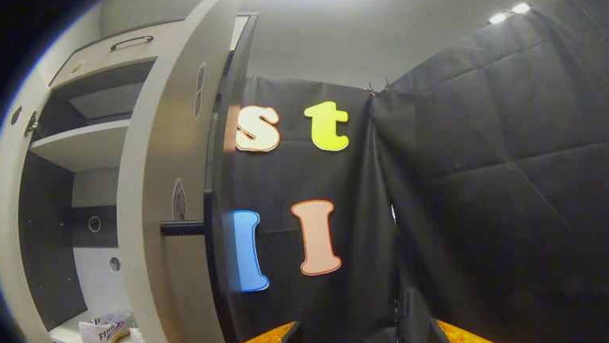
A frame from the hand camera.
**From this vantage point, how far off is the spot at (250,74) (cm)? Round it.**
~120 cm

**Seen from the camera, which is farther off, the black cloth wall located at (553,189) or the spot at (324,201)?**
The spot at (324,201)

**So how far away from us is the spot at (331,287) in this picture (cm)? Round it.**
~89 cm

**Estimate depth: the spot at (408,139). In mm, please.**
~919 mm

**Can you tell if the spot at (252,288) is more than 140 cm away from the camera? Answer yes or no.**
No

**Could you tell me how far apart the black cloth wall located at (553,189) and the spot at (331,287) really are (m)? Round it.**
~0.85 m

